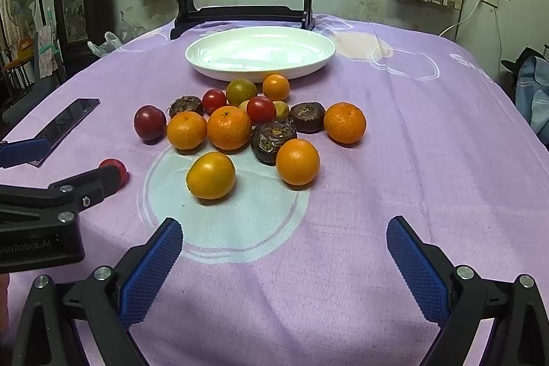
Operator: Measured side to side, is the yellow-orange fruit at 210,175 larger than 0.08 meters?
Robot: no
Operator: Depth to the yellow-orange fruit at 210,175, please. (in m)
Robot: 0.19
